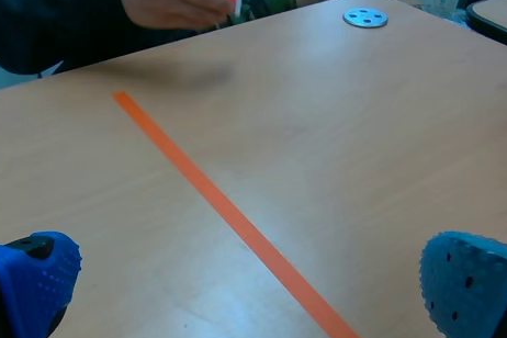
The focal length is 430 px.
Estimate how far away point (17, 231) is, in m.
0.401
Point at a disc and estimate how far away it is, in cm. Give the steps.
Pixel: (365, 17)
Edge pixels: (342, 18), (387, 18)
Size in pixels = 387 - 342 = 45 px
Actual size ~ 7.2 cm
Depth = focal length * actual size / size in pixels = 430 * 7.2 / 45 = 68.8 cm
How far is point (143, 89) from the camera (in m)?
0.552
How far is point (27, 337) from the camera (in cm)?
9.5
